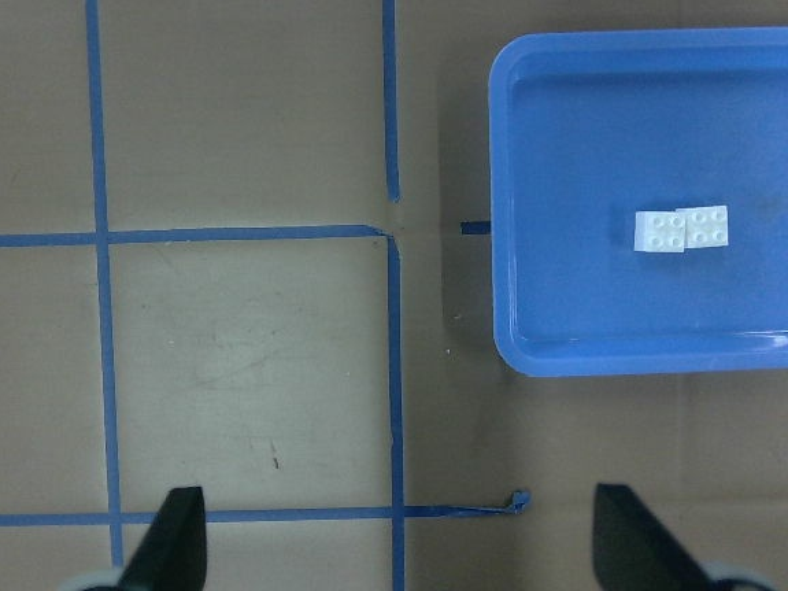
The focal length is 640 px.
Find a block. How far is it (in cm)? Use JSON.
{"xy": [658, 231], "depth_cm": 50.5}
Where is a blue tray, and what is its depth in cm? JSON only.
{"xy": [616, 124], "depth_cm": 51.9}
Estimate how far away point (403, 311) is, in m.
0.530
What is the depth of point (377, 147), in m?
0.522
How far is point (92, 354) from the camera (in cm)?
53.3
